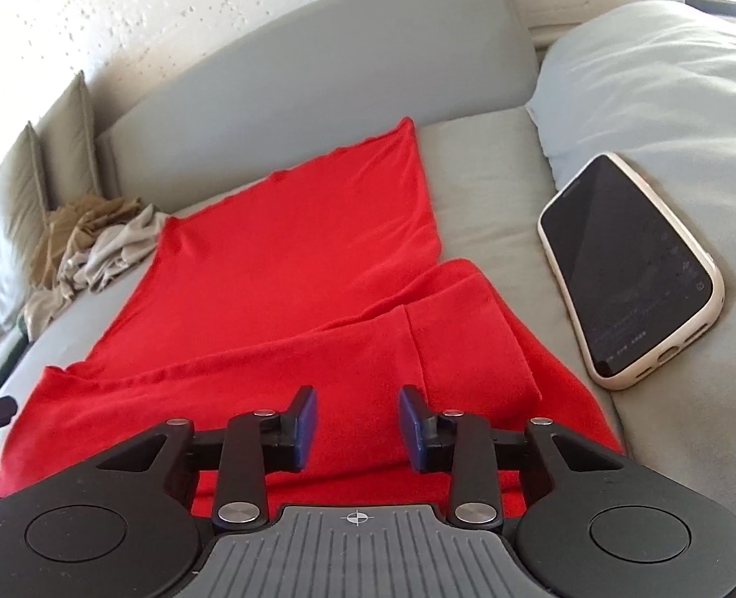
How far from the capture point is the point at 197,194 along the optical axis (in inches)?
27.24

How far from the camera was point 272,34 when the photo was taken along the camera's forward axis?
0.531 metres

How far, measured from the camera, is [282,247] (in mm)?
374

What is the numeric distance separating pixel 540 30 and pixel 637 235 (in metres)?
0.557

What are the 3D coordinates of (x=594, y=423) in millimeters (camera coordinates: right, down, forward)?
(85, 46, 128)

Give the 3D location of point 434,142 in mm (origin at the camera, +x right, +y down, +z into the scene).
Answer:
(78, -183, 440)

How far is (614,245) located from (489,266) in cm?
8.6

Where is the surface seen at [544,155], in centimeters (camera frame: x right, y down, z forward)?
(17.9, -14.6, 36.1)

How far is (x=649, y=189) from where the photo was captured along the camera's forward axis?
180 mm

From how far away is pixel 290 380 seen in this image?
19.7cm

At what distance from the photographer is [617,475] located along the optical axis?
62mm

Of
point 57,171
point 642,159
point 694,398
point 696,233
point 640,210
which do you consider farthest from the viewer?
point 57,171

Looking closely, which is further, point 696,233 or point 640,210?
point 640,210

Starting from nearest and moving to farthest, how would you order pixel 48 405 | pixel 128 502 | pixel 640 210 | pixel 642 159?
pixel 128 502
pixel 640 210
pixel 642 159
pixel 48 405

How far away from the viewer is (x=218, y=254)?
1.395 ft

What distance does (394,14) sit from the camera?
462 millimetres

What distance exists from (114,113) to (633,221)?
1.093m

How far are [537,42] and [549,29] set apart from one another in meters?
0.034

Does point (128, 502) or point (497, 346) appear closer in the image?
point (128, 502)

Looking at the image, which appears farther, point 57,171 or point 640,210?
point 57,171

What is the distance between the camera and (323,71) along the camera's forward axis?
1.732 ft

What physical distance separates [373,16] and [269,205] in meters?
0.318

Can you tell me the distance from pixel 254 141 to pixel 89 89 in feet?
2.039
